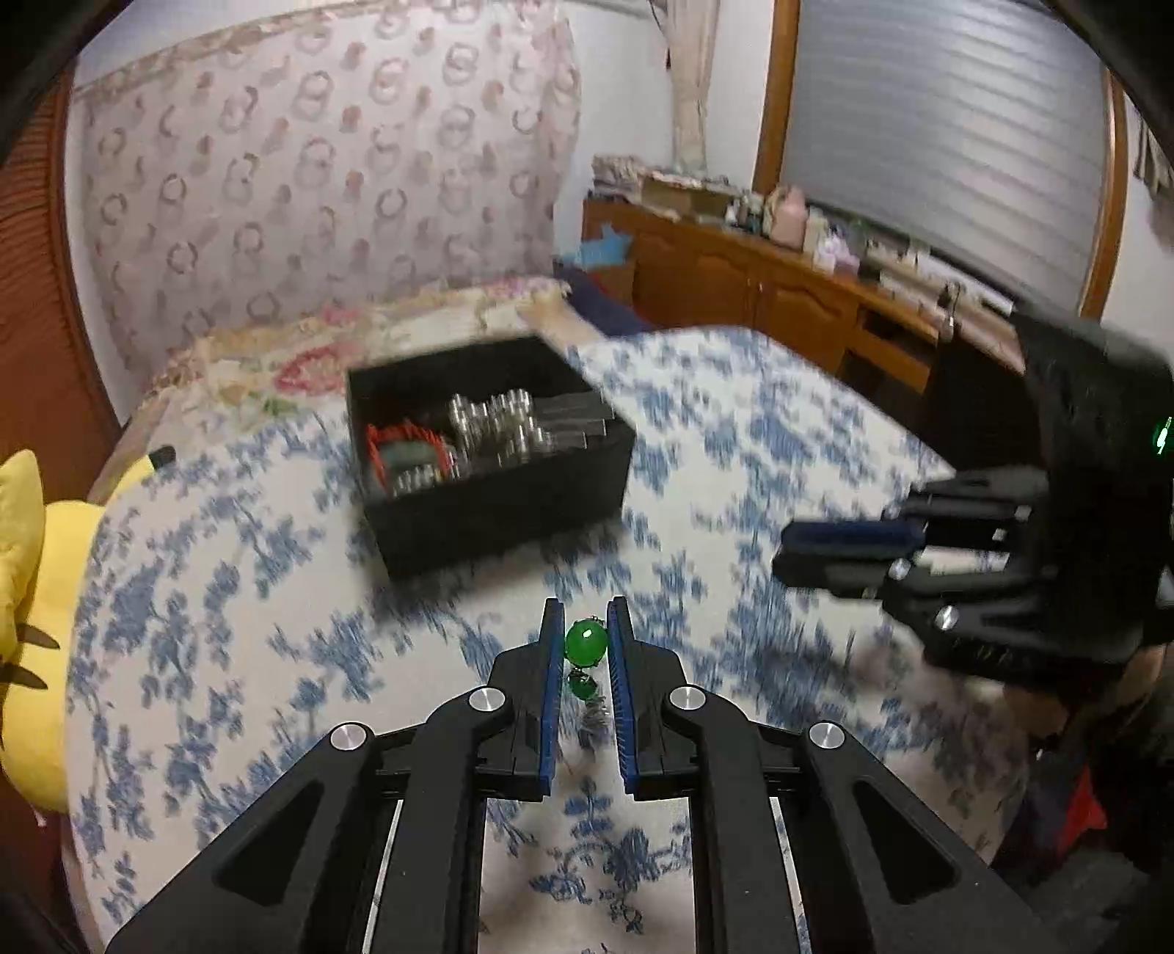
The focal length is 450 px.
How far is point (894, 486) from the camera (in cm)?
29.5
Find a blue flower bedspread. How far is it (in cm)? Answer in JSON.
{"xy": [242, 621], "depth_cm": 17.1}
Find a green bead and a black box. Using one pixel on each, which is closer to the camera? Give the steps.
Green bead: at (585, 647), depth ≈ 11.9 cm
Black box: at (442, 525), depth ≈ 18.9 cm
Comparison: 11.9 < 18.9
Answer: green bead
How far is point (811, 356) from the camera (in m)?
1.265
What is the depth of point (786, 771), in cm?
6.2
